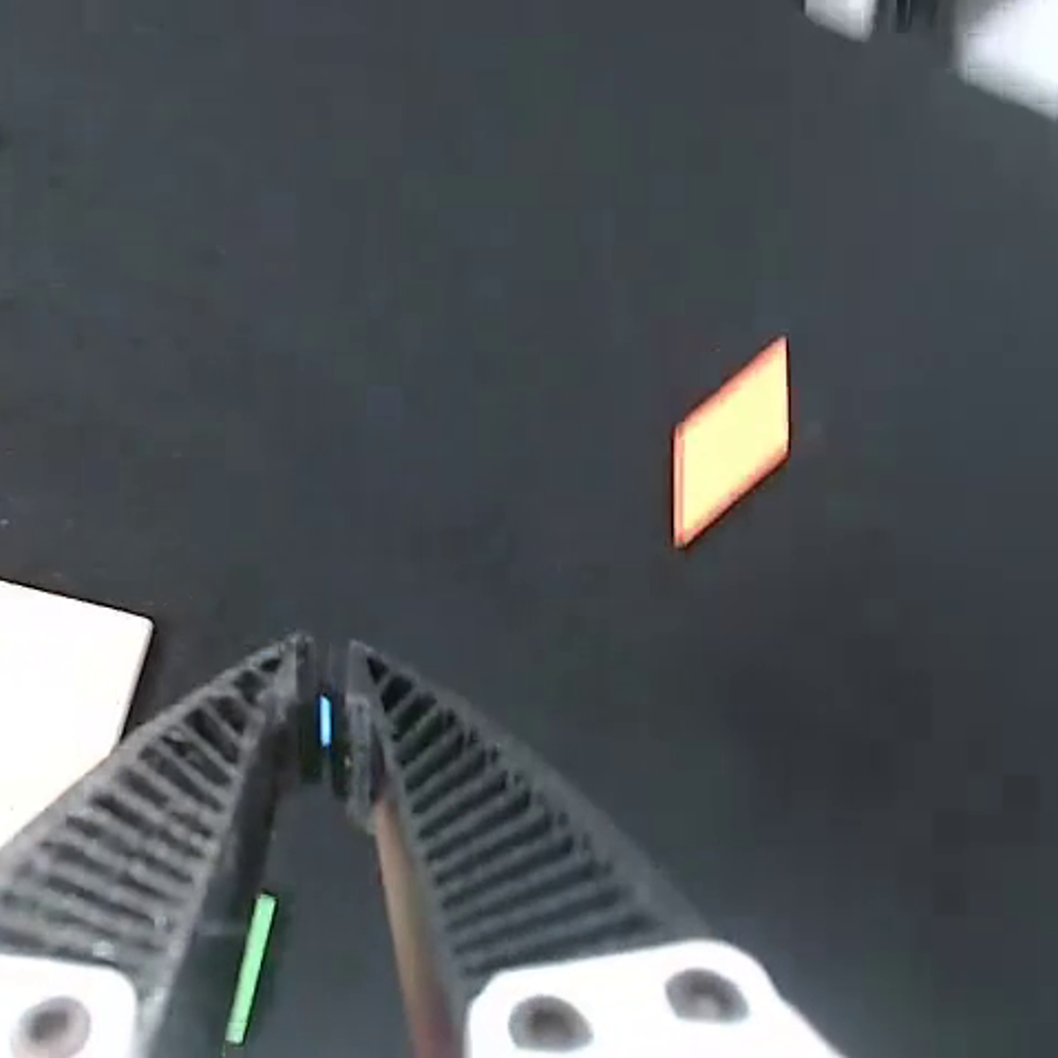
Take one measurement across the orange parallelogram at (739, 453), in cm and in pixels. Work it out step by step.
True size ≈ 3.0 cm
Endpoints: (699, 406), (763, 480)
Size in the image = √((763 − 699)² + (480 − 406)²) = 98 px
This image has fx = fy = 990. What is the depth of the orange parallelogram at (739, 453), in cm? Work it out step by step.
Depth = focal length × true size / size in the image = 990 × 3.0 / 98 = 30.3 cm
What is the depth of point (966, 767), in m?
0.30
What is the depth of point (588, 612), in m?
0.29
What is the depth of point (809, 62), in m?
0.35
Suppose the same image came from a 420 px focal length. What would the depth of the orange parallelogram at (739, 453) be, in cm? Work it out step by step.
Depth = focal length × true size / size in the image = 420 × 3.0 / 98 = 12.9 cm
